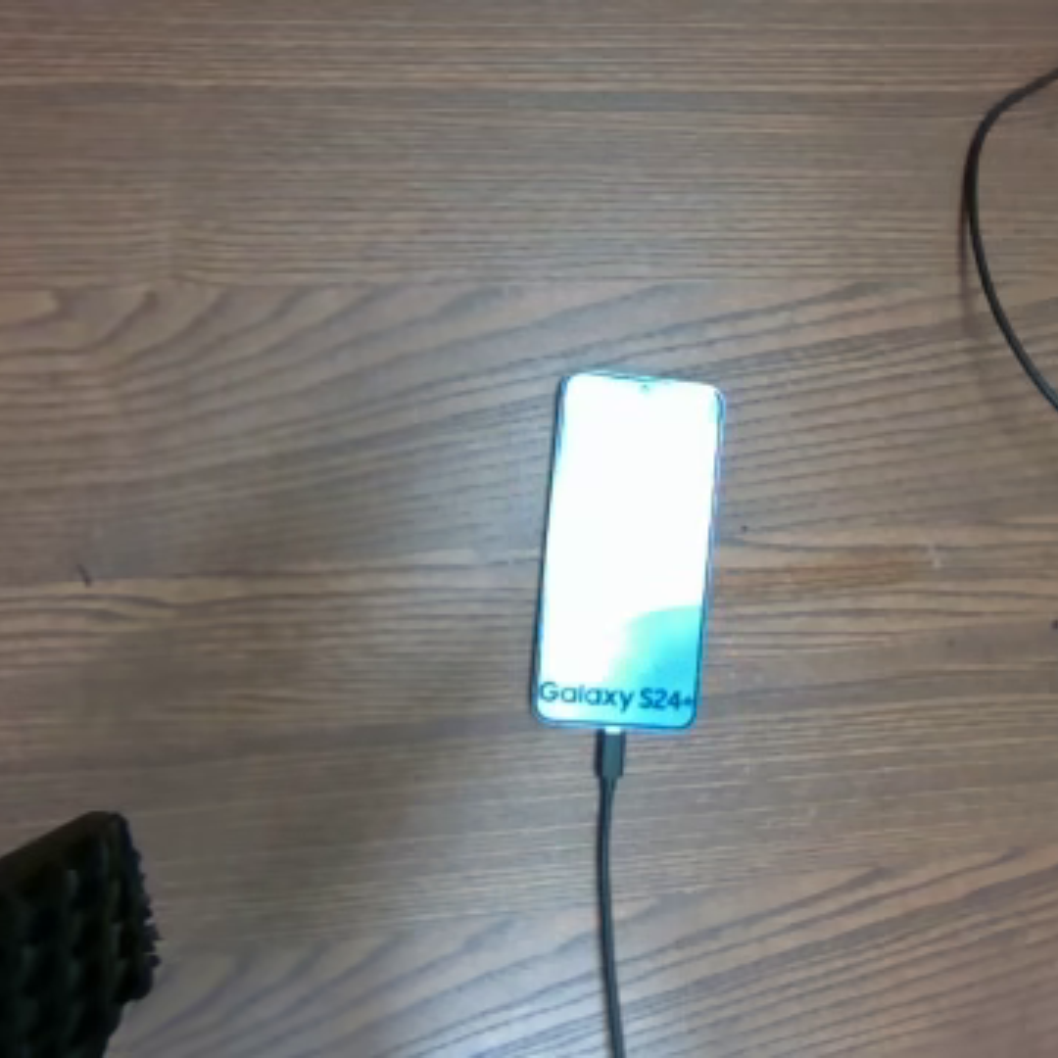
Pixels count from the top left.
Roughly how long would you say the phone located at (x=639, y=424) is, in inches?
6.2 inches
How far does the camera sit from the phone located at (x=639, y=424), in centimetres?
43.6 centimetres
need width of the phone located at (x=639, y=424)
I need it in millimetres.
77 millimetres
